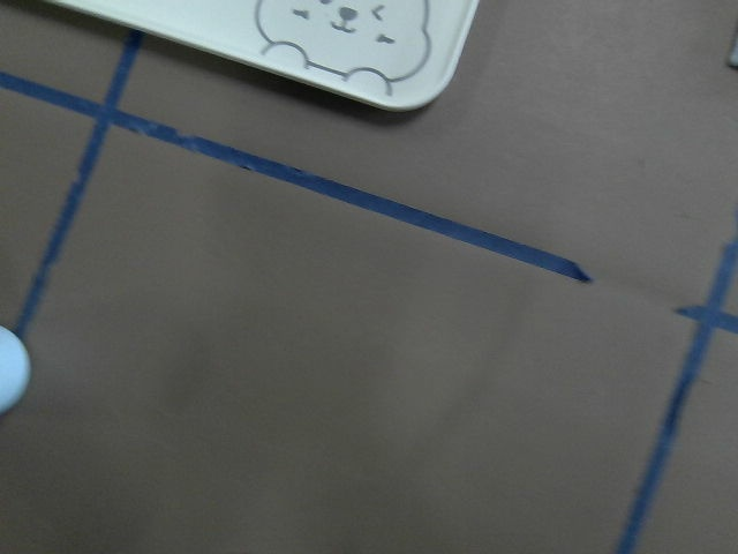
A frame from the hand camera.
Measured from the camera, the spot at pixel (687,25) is 0.329 m away.
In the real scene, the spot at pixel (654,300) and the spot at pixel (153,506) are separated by 0.328 m, point to point.
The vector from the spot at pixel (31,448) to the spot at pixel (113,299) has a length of 0.105 m.
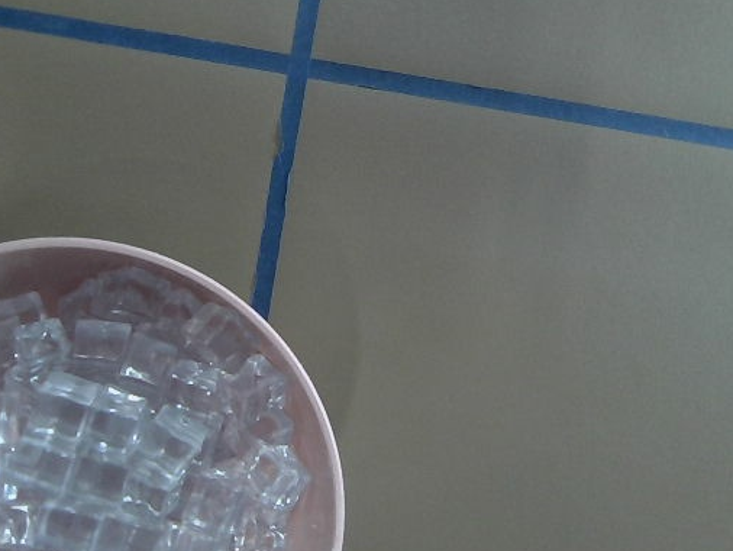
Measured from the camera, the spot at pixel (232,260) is 0.338 m away.
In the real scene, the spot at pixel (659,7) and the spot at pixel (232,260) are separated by 0.255 m, point to point.
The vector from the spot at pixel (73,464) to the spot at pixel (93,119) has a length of 0.165 m.
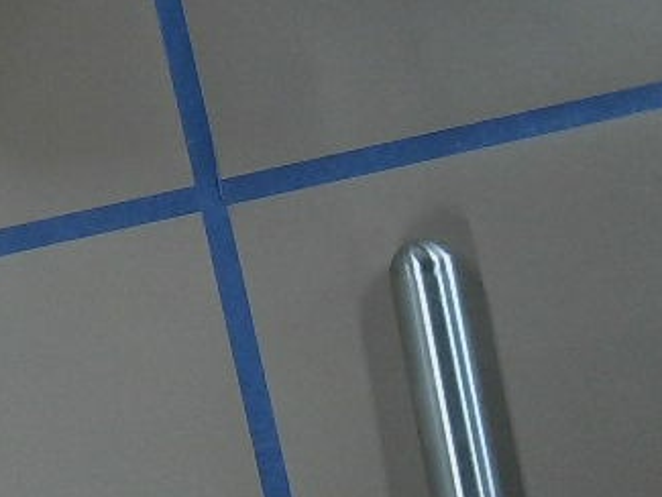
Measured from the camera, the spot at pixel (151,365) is 0.340 m away.
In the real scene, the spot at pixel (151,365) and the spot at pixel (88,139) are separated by 0.086 m, point to point.
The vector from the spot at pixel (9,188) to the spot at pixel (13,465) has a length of 0.101 m.
